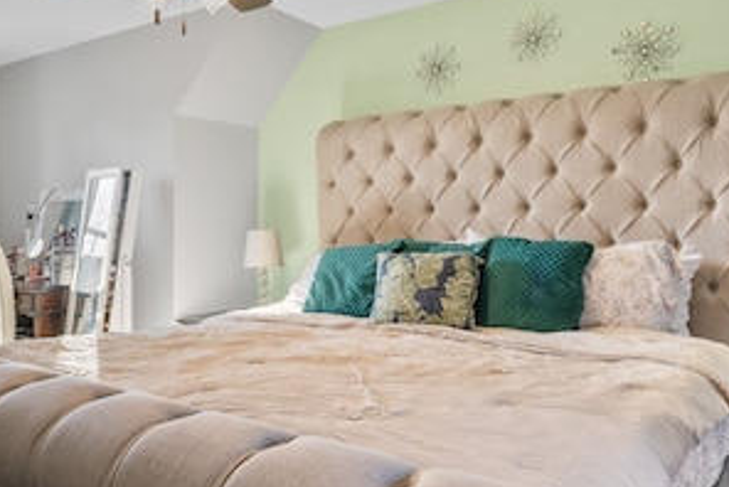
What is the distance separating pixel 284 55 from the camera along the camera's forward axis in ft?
13.7

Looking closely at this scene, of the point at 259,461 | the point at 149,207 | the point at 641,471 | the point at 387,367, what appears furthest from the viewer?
the point at 149,207

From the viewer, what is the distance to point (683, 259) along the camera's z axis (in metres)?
2.76

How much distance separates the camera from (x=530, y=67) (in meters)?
3.36

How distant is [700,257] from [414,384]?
1.57 meters

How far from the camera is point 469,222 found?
11.0ft

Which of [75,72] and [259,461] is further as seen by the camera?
[75,72]

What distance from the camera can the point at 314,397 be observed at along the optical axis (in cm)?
162

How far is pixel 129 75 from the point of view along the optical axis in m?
4.37

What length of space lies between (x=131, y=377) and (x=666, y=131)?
89.8 inches

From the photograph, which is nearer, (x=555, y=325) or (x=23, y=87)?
(x=555, y=325)

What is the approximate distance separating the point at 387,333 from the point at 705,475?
1112 millimetres

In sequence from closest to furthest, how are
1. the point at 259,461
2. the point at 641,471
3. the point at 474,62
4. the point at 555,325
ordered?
the point at 259,461 < the point at 641,471 < the point at 555,325 < the point at 474,62

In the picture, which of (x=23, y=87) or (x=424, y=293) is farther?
(x=23, y=87)

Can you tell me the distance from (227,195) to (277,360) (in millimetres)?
2495

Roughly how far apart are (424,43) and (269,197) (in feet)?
4.62

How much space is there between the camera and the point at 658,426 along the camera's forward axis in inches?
58.6

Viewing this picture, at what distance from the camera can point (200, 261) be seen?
4263 millimetres

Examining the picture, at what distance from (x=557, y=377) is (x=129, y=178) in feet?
10.5

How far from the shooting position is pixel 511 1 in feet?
11.2

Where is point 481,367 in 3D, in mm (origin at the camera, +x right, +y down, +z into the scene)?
(325, 353, 2015)

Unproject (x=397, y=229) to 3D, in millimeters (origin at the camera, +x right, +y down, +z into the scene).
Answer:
(158, -74, 3576)

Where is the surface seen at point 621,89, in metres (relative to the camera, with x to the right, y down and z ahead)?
(1.07, -0.65, 3.02)
